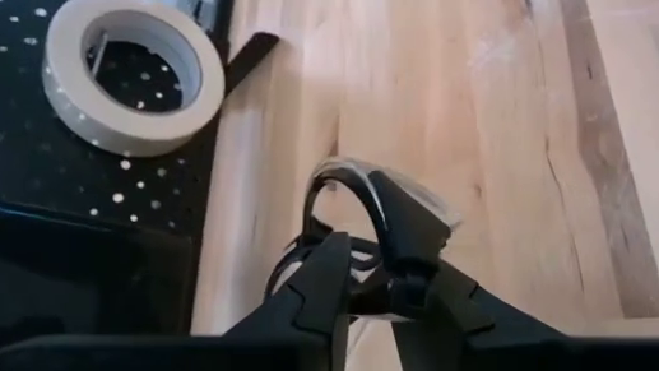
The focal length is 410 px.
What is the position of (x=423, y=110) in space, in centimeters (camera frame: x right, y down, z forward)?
(4.0, -3.2, 17.3)

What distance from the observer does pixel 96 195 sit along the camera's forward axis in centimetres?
28.0

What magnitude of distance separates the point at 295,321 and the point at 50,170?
27.7 cm

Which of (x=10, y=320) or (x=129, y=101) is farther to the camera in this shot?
(x=129, y=101)

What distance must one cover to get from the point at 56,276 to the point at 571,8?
0.772 ft

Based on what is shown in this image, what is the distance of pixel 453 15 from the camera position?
0.560 ft

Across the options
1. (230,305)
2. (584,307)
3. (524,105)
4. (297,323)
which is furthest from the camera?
(230,305)

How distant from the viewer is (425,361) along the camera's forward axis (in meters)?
0.079

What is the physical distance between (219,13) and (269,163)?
285 millimetres

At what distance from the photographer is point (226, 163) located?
14.57 inches

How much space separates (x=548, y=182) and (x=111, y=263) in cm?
19.9

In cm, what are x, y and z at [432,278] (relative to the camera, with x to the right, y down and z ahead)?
(1.9, 1.7, 7.6)

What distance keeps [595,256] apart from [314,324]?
8.4 centimetres

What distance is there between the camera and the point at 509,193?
0.131 meters

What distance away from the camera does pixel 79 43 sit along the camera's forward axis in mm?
269

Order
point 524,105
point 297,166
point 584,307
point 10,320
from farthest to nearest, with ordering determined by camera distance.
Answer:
1. point 297,166
2. point 10,320
3. point 524,105
4. point 584,307

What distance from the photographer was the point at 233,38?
44.8 cm

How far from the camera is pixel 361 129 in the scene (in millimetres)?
208

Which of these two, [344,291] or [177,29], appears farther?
[177,29]

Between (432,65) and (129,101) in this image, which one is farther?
(129,101)

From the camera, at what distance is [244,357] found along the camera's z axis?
36 mm

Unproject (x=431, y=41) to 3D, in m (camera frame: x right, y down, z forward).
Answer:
(0.045, -0.063, 0.178)

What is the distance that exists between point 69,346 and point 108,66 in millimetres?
317
